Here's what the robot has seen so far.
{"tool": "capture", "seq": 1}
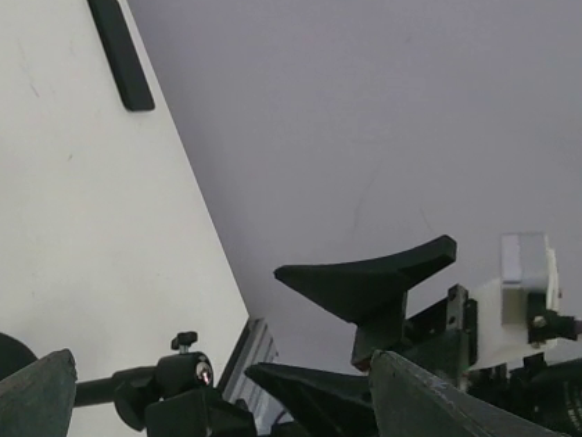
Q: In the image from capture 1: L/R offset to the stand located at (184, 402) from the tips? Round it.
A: 2 cm left
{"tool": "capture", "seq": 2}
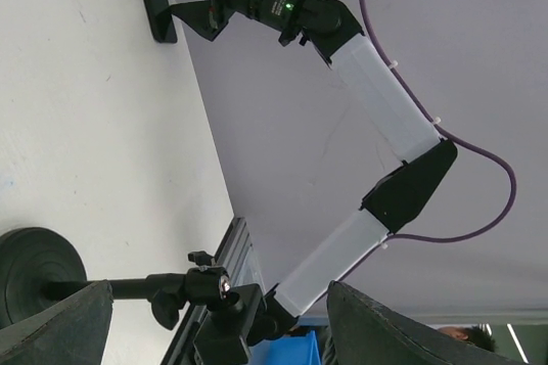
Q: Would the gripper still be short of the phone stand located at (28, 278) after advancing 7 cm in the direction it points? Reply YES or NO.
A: YES
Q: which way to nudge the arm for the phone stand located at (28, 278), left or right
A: left
